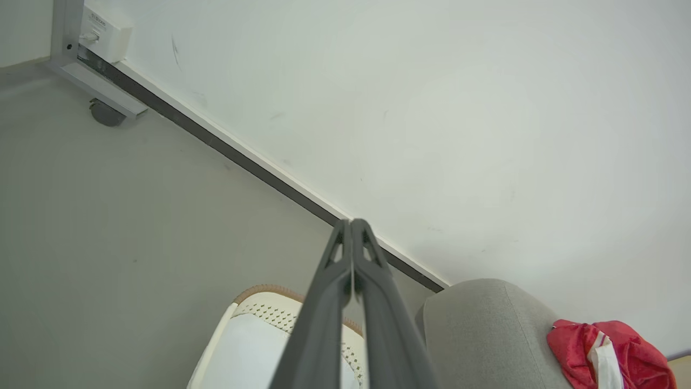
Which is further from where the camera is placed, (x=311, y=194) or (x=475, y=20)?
(x=311, y=194)

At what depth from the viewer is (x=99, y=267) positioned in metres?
0.417

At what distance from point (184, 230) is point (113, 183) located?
16.3 cm

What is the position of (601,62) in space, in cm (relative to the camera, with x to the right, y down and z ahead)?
(53.0, -30.1, 51.4)

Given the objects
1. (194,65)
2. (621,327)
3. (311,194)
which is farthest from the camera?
(311,194)

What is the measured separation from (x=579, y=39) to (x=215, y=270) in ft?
2.871

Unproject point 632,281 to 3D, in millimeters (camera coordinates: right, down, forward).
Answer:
(1004, 263, 865)

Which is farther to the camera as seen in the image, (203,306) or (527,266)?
(527,266)

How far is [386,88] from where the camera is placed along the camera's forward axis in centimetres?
59.5

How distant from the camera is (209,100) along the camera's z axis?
65.2 centimetres

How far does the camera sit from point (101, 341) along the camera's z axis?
1.206 ft

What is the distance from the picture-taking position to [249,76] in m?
0.609

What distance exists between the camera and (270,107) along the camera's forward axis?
648 millimetres

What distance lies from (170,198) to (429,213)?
67.6cm

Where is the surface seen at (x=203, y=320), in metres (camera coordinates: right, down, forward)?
(-0.260, 0.206, 0.470)

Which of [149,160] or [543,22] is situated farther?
[149,160]

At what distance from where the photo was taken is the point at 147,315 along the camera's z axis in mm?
422

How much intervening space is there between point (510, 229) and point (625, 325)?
354 mm

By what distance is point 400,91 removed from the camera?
597mm

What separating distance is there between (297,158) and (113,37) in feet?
1.581

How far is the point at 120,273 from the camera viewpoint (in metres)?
0.431

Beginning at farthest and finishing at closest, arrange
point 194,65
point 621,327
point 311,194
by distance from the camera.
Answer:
point 311,194
point 194,65
point 621,327

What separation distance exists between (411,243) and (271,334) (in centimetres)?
54.3
